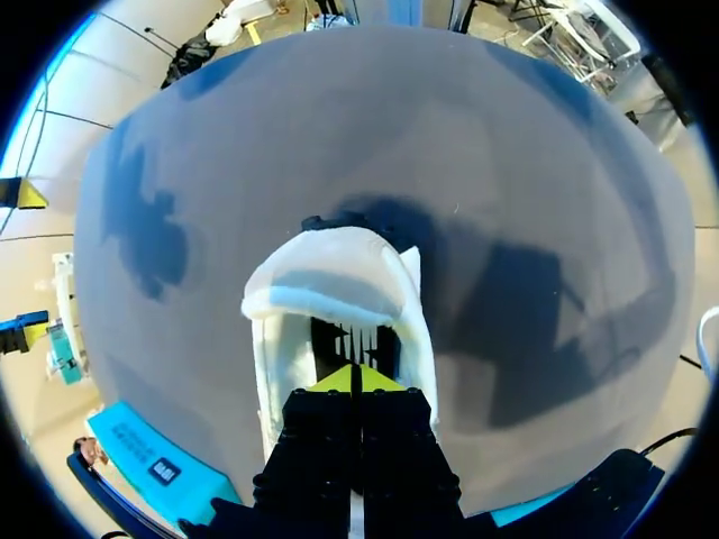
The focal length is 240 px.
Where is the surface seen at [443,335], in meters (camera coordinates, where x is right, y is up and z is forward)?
(0.067, -0.047, 0.175)

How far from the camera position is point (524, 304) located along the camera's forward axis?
0.532ft

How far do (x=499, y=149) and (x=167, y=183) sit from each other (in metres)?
0.352

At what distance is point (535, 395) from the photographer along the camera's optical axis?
0.543 ft

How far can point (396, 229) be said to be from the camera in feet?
0.567

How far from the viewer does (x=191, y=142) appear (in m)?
0.194

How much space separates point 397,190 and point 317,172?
0.065 m

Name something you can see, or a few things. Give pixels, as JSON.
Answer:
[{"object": "shoe", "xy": [338, 286]}]

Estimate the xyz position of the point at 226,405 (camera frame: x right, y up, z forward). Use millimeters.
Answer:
(-154, -154, 217)

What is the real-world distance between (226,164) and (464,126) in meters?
0.221

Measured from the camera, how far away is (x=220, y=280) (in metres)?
0.200

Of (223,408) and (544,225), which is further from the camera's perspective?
(223,408)

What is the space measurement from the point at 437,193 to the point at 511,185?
6.8cm

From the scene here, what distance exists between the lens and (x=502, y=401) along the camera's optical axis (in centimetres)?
17.1

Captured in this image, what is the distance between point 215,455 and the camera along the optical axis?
239 mm

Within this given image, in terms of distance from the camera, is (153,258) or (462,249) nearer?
(462,249)

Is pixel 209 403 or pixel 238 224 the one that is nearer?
pixel 238 224

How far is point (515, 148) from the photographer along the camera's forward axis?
0.493ft
